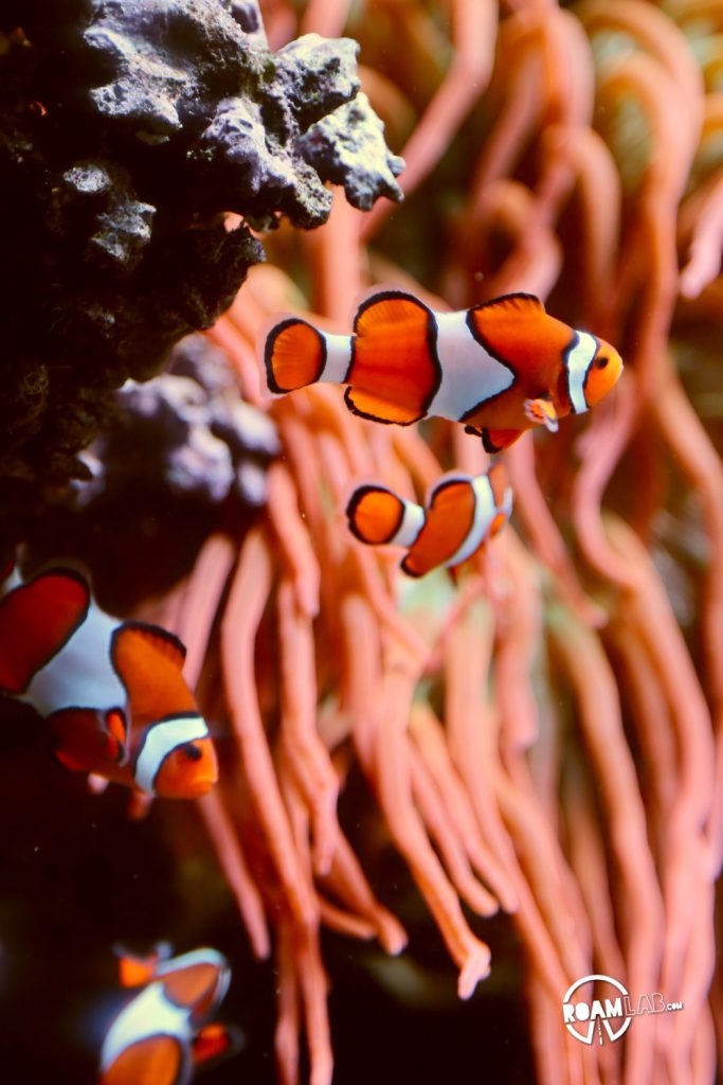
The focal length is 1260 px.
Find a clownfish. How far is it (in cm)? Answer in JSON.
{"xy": [449, 365], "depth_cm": 28.2}
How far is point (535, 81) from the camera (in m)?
0.418
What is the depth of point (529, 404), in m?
0.281
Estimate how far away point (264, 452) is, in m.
0.376
